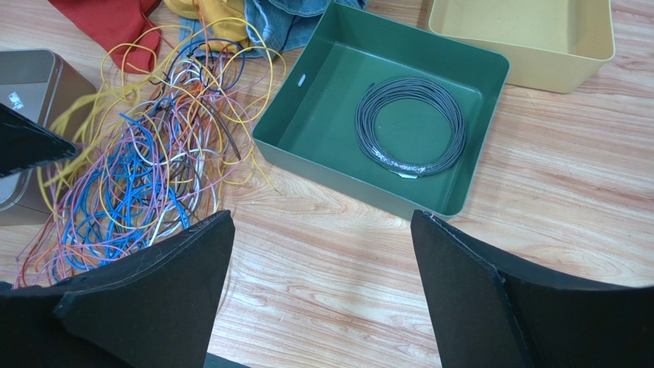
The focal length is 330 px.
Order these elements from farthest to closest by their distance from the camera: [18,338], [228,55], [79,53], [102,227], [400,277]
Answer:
[79,53] > [228,55] > [102,227] > [400,277] > [18,338]

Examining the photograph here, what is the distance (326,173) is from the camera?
309mm

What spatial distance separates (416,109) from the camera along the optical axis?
0.375 metres

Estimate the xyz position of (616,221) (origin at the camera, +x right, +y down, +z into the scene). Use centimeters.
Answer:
(29.0, 3.8, 32.2)

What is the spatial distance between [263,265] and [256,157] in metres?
0.118

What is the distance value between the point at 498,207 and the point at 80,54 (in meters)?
0.542

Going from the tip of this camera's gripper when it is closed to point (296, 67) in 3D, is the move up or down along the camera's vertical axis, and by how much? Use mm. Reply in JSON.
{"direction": "up", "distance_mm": 132}

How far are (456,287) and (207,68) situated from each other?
324mm

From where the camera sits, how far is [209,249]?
12.0 cm

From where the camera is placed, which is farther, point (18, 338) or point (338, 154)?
point (338, 154)

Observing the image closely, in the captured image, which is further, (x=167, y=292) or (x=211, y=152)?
(x=211, y=152)

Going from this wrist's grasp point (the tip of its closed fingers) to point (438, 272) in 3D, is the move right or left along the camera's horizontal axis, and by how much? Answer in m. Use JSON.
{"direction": "right", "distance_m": 0.042}

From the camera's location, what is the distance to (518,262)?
8.7 cm

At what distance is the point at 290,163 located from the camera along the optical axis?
329 millimetres

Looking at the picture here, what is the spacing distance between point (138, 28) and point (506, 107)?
458 mm

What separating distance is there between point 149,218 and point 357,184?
0.203 metres

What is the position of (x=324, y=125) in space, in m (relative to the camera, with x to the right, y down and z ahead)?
(0.002, -0.065, 0.374)

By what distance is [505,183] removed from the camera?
341mm

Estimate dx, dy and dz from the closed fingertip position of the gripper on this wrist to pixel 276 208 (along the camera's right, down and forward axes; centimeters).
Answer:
(-4.7, 1.0, 19.5)

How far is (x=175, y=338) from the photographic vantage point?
0.307 ft

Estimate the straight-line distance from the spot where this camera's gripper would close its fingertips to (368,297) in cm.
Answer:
18.9

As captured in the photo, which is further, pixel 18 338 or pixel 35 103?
pixel 35 103

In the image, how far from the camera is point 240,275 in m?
0.323

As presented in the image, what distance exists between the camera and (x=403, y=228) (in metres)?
0.331

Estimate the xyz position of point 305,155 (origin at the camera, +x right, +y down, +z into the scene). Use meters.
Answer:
(-0.019, -0.030, 0.363)

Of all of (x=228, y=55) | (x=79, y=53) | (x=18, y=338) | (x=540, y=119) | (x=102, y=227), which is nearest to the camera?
(x=18, y=338)

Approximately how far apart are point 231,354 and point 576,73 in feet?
1.445
